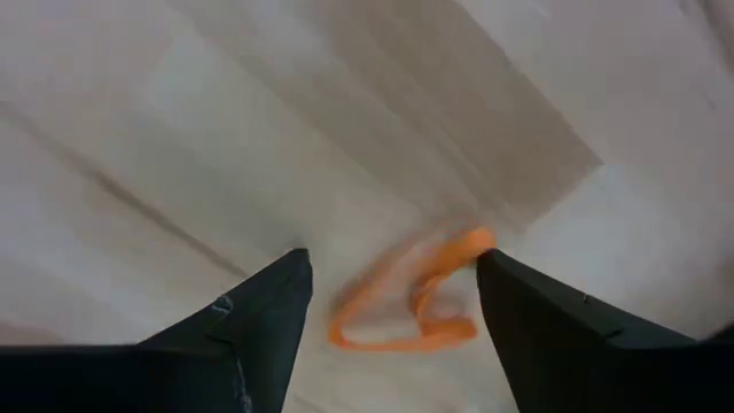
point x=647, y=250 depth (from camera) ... 11.3 cm
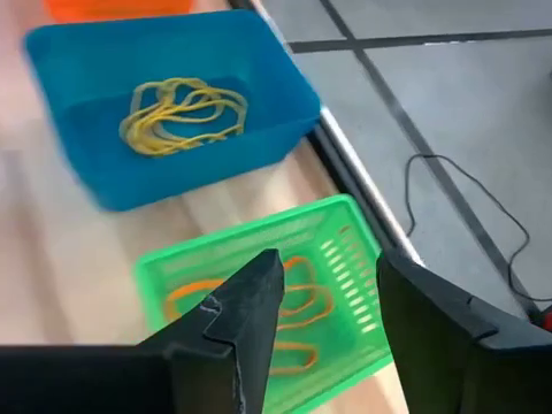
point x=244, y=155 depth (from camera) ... 28.8 cm
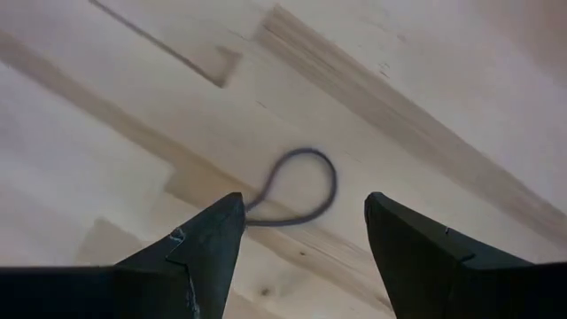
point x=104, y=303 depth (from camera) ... 3.4 cm
